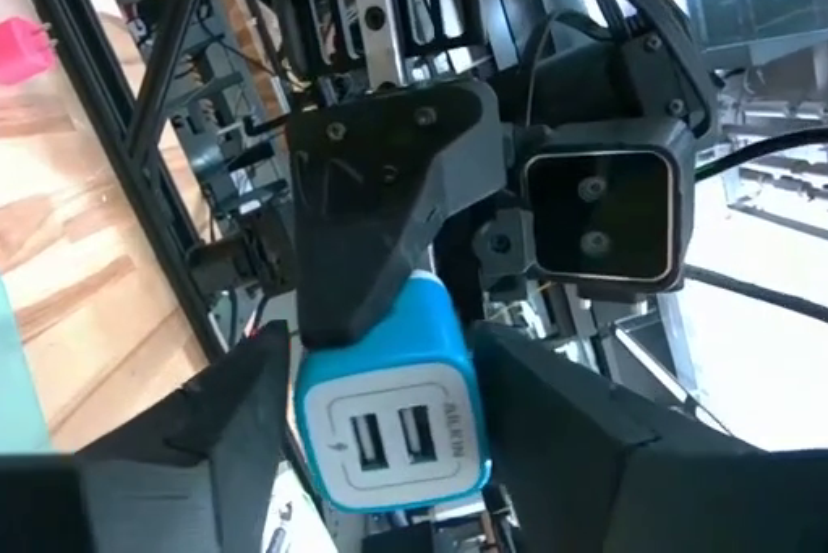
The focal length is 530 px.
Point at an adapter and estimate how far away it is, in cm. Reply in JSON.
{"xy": [388, 396], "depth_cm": 9.1}
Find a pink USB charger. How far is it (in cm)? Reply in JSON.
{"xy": [10, 49], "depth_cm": 36.9}
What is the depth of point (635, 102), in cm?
19.6
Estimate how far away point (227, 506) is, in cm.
6.4
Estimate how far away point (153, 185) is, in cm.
51.7
